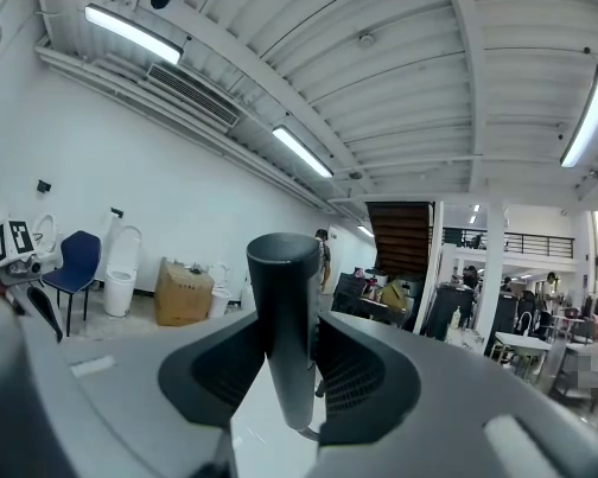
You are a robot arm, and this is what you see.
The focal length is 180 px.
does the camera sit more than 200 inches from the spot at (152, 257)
No
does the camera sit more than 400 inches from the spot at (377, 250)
No
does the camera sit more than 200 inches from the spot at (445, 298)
No
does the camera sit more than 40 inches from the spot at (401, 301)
Yes
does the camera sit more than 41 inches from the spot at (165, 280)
Yes
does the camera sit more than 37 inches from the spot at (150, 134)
Yes
